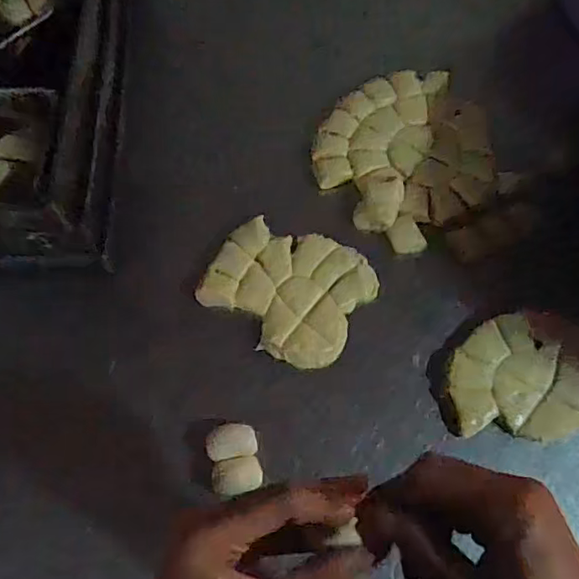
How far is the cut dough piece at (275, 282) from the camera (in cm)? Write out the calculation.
Edge pixels: (215, 255), (347, 339)
Actual span ~ 15.3 cm
Apparent span = sqrt((347 - 215)**2 + (339 - 255)**2) = 156 px
Focal length ~ 570 px
Depth = focal length * actual span / apparent span = 570 * 15.3 / 156 = 55.9 cm
